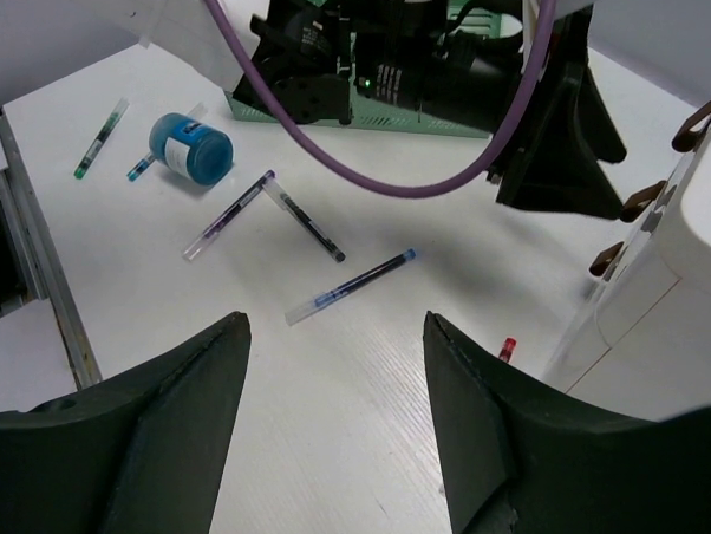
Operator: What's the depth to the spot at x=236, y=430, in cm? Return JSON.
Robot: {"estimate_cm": 39.6}
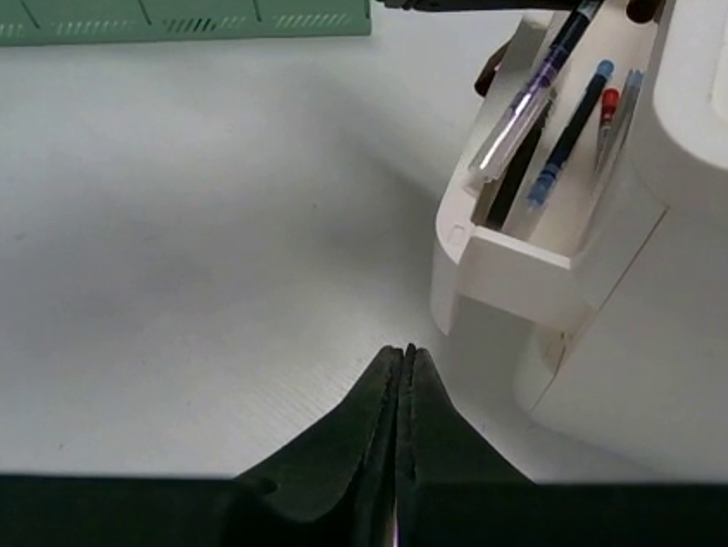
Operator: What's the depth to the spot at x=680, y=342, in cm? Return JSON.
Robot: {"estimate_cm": 23.7}
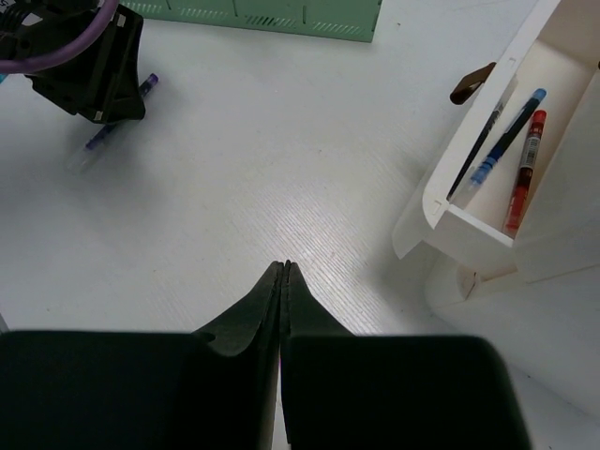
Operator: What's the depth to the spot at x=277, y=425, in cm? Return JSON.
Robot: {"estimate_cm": 6.8}
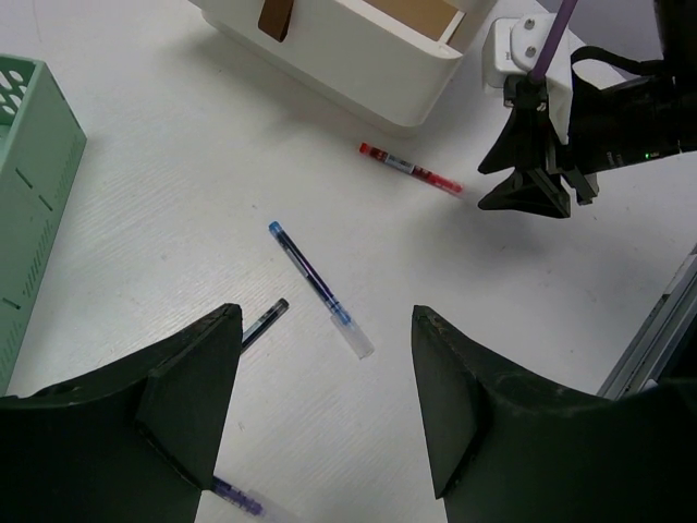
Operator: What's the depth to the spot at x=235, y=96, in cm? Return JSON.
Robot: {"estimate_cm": 42.7}
